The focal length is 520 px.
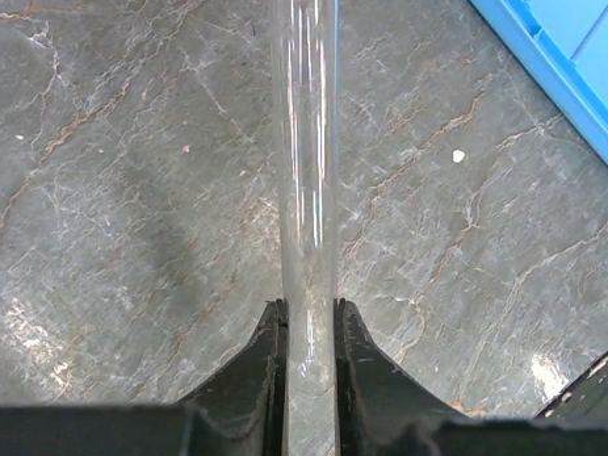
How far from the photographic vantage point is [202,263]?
0.734 ft

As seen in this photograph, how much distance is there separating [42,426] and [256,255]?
0.198 metres

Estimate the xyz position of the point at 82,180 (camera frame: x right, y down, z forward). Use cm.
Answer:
(-8.9, -1.9, 20.9)

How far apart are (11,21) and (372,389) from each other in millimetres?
201

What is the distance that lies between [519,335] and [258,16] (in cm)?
21.1

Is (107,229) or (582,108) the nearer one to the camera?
(107,229)

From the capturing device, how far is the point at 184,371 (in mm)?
220

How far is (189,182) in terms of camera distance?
22.2 centimetres

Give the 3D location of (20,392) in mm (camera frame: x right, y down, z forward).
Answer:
(-111, 64, 201)

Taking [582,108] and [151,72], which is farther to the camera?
[582,108]

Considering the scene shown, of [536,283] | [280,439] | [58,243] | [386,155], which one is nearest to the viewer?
[280,439]

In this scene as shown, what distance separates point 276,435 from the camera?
3.19 inches

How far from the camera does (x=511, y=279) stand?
0.902 feet

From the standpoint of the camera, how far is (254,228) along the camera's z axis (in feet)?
0.758

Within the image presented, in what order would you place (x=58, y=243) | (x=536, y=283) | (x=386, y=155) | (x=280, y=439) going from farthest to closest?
(x=536, y=283)
(x=386, y=155)
(x=58, y=243)
(x=280, y=439)

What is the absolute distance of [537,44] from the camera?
0.262 m

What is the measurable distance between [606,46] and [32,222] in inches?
12.04

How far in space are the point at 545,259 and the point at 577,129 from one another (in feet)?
0.249

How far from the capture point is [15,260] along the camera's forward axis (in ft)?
0.660

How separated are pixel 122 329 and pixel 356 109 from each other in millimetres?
144

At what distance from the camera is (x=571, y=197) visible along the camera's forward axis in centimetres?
28.8

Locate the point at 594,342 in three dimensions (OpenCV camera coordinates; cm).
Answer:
(17.1, 6.7, 29.3)
